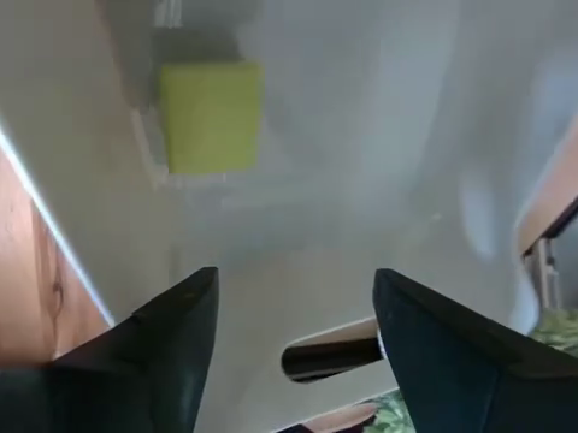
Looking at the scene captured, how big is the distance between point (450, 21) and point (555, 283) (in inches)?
9.04

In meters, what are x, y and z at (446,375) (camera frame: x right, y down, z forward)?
(0.029, 0.030, 0.074)

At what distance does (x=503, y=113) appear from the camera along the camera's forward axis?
18.3 cm

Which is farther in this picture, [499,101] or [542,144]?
[542,144]

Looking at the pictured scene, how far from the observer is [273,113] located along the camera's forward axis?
0.14m

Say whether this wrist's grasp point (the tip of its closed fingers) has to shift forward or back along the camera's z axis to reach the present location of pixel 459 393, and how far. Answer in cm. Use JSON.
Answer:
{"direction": "back", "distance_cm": 3.9}

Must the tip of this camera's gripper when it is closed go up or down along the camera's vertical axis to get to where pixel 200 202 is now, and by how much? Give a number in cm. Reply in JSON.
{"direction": "up", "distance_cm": 2.6}

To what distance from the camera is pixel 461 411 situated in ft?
0.23

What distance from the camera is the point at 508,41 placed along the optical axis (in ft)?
0.51

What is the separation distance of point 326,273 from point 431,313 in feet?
0.46

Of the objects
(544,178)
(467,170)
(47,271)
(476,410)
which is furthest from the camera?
(544,178)

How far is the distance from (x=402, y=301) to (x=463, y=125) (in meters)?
0.12

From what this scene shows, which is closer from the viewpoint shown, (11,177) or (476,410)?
(476,410)

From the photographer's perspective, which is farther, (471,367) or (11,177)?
(11,177)

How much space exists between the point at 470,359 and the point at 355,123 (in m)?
0.11

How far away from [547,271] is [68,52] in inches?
12.55

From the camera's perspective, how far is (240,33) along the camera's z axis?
0.394 feet

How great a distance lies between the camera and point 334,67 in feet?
0.46

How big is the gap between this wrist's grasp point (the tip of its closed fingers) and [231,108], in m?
0.07

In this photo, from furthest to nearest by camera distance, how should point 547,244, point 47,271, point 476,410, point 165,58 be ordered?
point 547,244
point 47,271
point 165,58
point 476,410

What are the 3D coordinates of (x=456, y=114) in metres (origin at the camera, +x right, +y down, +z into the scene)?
(0.073, -0.044, 0.174)

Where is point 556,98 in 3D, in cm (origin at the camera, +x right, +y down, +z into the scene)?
(12.4, -5.5, 18.7)

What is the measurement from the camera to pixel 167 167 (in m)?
0.14

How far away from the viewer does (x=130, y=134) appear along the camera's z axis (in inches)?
5.07

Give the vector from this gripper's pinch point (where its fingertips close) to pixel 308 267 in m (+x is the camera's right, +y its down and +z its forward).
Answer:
(0.006, 0.007, 0.101)

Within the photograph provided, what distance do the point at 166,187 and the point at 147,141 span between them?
0.02m

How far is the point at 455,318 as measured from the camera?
0.08m
